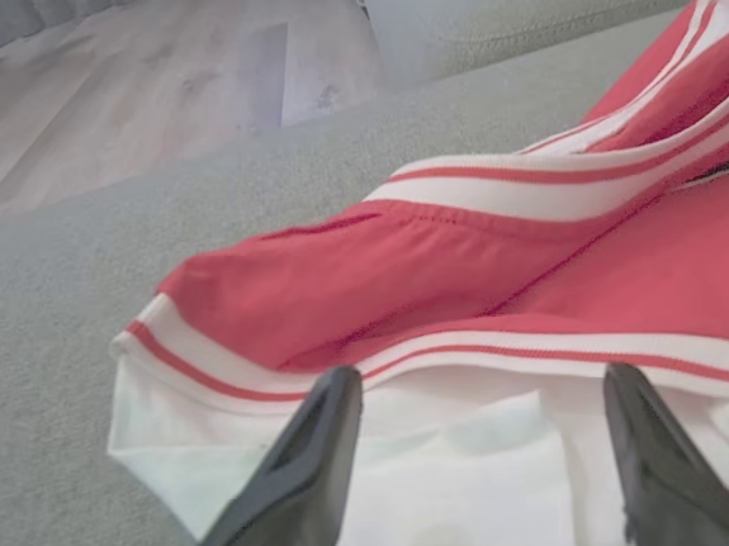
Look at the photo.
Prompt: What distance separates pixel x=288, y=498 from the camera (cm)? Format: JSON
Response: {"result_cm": 8.1}

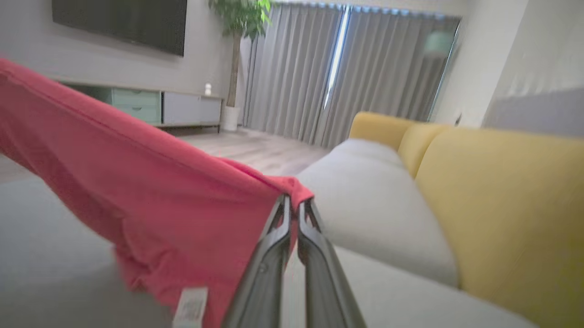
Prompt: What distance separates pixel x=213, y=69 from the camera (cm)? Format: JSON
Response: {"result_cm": 310.9}

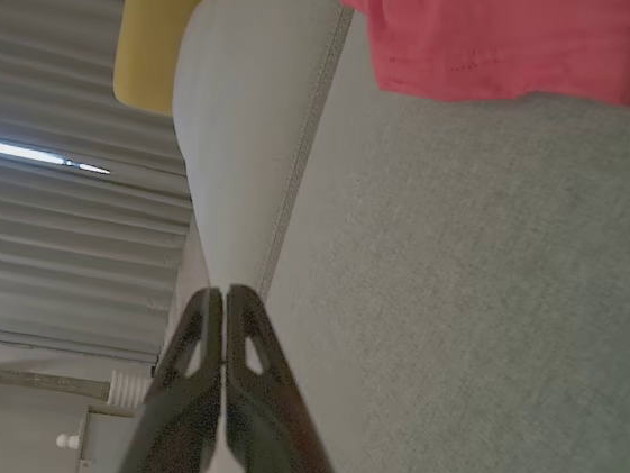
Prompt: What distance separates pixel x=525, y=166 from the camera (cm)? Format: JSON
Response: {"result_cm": 19.2}

